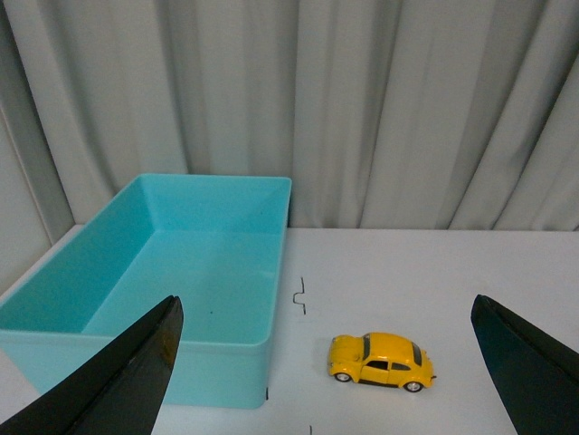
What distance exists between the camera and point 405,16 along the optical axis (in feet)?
1.41

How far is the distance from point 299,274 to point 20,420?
0.47 meters

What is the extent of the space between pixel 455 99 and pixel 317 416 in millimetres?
425

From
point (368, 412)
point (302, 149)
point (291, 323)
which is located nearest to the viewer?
point (368, 412)

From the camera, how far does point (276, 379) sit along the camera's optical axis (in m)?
0.37

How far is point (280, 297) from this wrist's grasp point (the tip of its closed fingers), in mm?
384

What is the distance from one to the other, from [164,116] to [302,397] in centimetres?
41.1

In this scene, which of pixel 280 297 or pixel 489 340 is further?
pixel 280 297

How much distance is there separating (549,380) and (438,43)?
1.534 ft

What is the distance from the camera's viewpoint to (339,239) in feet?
1.94

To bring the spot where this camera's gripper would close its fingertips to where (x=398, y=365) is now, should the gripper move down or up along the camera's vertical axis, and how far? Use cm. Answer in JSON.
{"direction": "down", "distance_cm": 11.7}

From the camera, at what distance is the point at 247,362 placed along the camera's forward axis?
0.29 metres

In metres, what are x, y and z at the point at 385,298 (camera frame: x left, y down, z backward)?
(-0.128, 0.100, -0.479)

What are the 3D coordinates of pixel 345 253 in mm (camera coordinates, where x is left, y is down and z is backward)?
(-87, 47, -561)

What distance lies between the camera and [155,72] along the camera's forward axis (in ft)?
1.59

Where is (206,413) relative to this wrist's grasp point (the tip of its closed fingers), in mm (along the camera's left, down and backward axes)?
(87, 160, -240)

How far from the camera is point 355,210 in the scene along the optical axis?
603 millimetres

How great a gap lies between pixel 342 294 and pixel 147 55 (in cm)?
40.8

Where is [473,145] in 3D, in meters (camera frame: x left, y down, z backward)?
(-0.275, -0.115, -0.536)

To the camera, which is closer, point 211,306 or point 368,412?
point 368,412

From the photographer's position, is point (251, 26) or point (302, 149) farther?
point (302, 149)

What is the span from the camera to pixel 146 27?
1.492 feet

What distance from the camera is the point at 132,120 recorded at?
527 millimetres

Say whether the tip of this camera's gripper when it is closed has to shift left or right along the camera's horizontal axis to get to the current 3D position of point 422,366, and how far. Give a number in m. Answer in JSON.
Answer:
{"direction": "right", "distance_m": 0.121}

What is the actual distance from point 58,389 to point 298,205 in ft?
1.77

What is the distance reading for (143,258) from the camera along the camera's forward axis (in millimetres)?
541

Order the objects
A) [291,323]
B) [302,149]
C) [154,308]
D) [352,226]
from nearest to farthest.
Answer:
[154,308] → [291,323] → [302,149] → [352,226]
